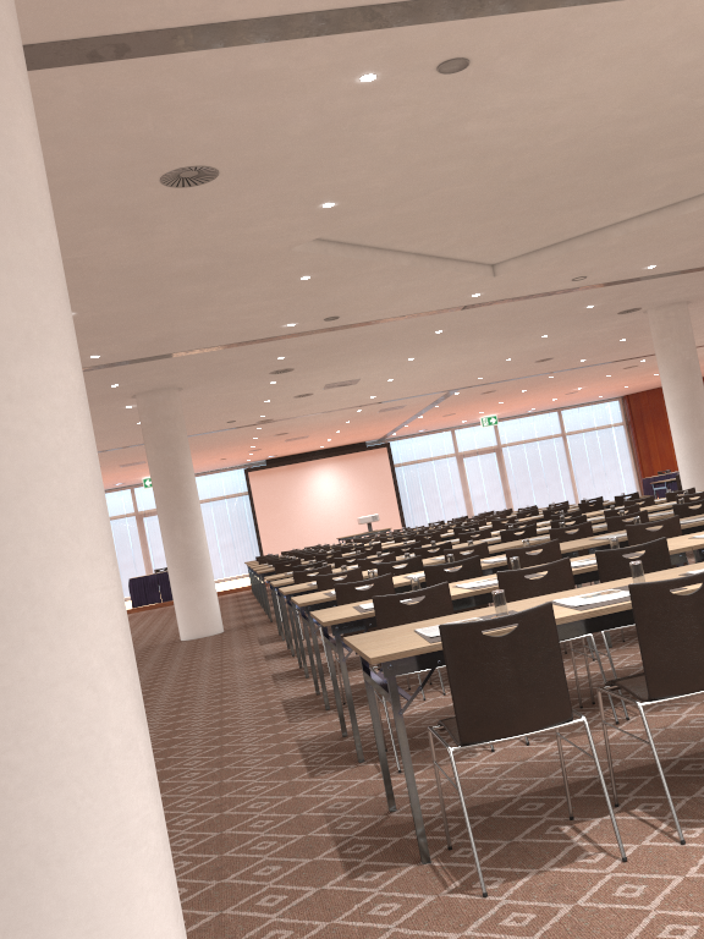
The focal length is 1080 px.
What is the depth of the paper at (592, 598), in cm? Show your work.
Opposite edges: (556, 604), (628, 590)
Physical size ≈ 32.4 cm
Size in pixels = √((628 - 556)² + (604 - 590)²) = 73 px
Depth = focal length · physical size / size in pixels = 1080 · 32.4 / 73 = 479.3 cm
